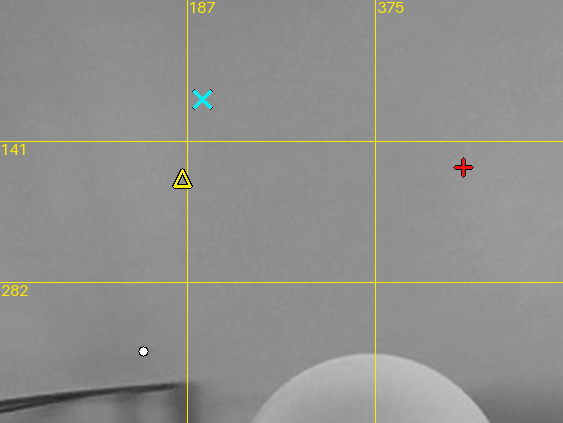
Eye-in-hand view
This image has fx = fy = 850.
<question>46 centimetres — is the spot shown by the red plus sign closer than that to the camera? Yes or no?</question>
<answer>Yes</answer>
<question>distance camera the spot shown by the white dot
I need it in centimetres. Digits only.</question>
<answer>40.4</answer>
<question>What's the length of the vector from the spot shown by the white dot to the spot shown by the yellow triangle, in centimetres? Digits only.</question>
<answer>8.2</answer>
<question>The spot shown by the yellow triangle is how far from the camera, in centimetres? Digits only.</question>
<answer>40.6</answer>
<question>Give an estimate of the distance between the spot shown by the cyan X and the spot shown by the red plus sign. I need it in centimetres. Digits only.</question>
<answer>12.6</answer>
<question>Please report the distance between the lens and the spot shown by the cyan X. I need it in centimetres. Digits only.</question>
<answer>40.7</answer>
